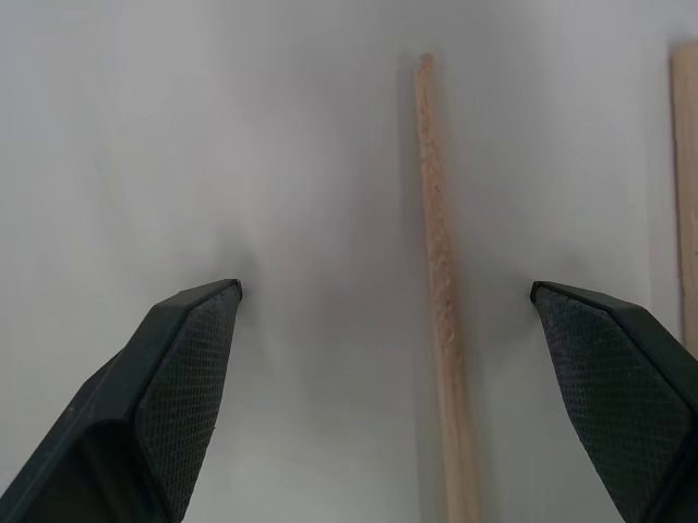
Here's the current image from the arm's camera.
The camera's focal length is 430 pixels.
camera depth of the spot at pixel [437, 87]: 4.1 in
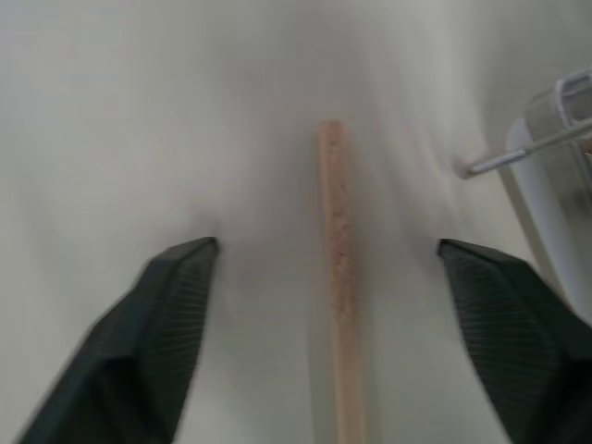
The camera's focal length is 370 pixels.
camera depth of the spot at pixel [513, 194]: 4.3 in
